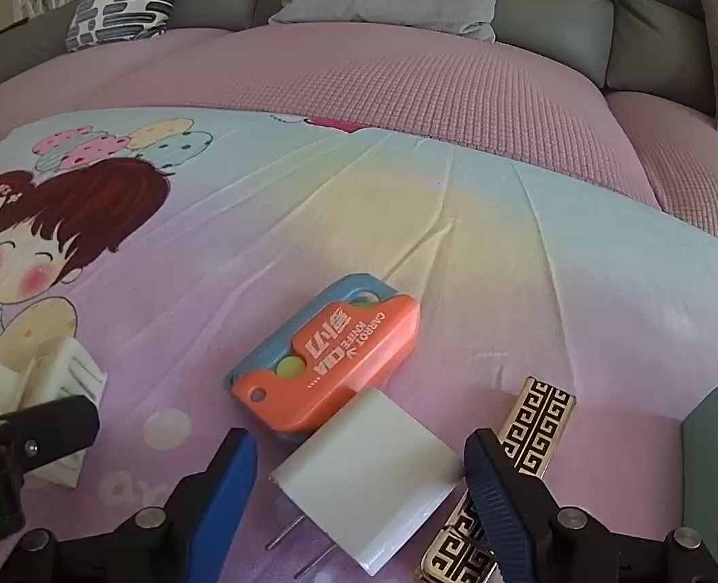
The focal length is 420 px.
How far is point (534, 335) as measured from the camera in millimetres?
165

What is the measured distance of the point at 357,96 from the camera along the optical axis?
1.220 ft

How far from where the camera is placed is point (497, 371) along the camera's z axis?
0.504ft

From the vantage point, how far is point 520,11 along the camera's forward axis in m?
0.62

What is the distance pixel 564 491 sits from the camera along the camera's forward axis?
0.12 meters

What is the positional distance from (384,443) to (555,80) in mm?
583

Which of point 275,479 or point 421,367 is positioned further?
point 421,367

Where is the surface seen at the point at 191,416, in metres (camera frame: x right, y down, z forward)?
(-0.061, 0.045, 0.139)

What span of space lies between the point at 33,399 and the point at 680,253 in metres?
0.34

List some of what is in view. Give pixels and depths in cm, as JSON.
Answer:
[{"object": "teal box", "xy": [704, 459], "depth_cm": 10.4}, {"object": "white plug charger", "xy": [369, 489], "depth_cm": 10.1}, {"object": "gold patterned lighter", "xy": [526, 452], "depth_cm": 11.8}]

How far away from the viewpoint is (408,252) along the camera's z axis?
0.650ft

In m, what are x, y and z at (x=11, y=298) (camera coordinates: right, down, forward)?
(-0.198, -0.001, 0.179)

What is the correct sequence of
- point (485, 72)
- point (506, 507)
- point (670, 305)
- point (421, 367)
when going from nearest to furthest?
point (506, 507) < point (421, 367) < point (670, 305) < point (485, 72)

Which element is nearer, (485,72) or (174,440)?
(174,440)

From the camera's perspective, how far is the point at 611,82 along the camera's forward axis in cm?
65.7

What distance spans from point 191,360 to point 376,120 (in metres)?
0.27

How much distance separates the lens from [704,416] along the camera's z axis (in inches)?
4.47

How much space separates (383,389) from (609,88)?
2.781ft
